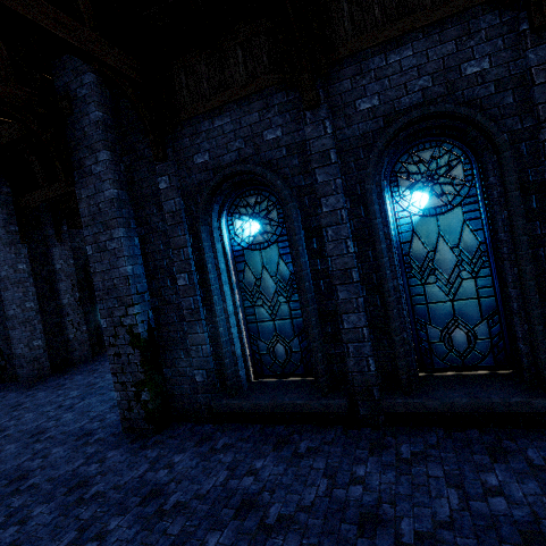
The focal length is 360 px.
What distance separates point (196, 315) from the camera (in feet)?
23.0

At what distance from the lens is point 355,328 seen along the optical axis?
6.09 metres

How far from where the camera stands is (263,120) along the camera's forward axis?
20.5ft

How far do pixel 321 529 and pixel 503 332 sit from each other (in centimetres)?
392

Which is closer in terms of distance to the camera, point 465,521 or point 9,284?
point 465,521

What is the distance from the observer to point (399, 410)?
225 inches

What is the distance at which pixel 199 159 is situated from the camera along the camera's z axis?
672 centimetres

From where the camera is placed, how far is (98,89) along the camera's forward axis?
22.5ft

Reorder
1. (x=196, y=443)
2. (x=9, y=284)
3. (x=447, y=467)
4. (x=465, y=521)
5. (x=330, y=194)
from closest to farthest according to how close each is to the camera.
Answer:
(x=465, y=521) < (x=447, y=467) < (x=330, y=194) < (x=196, y=443) < (x=9, y=284)

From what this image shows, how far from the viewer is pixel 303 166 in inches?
241

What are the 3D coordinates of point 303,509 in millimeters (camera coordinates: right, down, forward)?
(351, 2853, 4520)

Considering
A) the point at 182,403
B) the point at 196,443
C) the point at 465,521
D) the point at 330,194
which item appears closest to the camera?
the point at 465,521

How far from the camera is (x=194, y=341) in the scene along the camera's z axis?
7105mm

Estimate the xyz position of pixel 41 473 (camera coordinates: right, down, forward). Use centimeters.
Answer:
(-416, 359, 622)

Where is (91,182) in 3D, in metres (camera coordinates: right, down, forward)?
(-3.67, -1.84, 6.97)

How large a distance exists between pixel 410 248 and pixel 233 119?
3.76 m

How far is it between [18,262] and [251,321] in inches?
430

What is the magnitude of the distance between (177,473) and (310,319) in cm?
321

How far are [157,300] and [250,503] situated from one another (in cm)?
414

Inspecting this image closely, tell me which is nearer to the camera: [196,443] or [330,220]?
[330,220]

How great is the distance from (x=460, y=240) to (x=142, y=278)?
228 inches

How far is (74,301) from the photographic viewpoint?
15.0 meters

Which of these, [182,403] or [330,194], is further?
[182,403]
